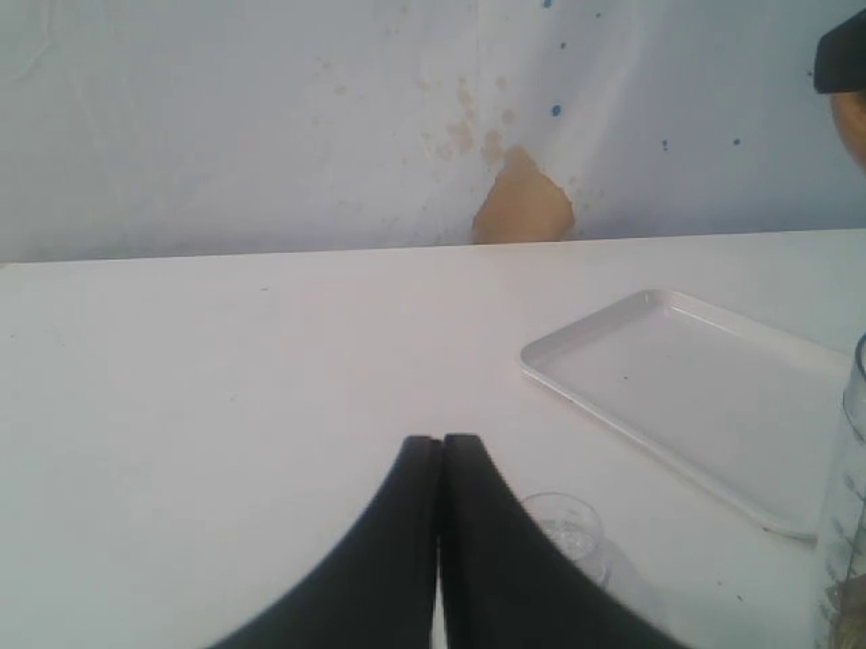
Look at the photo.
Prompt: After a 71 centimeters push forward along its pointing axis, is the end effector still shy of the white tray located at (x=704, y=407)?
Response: No.

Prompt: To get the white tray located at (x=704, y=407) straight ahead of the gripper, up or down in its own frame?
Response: Down.

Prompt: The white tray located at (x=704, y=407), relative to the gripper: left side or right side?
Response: Right.

